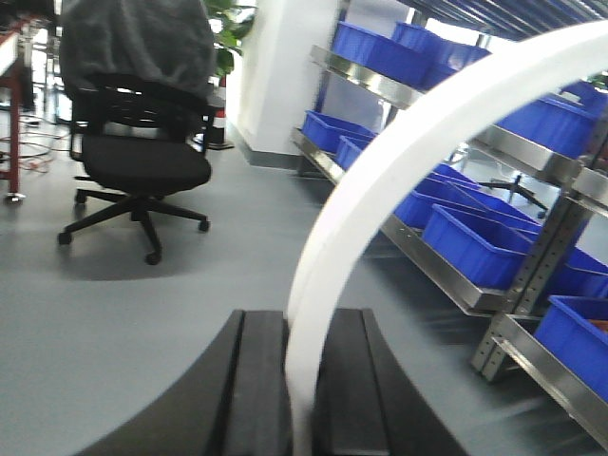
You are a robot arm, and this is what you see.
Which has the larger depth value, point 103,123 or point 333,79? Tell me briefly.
Looks like point 333,79.
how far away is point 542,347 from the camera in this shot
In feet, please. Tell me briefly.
Close to 4.9 ft.
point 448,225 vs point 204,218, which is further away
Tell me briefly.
Point 204,218.
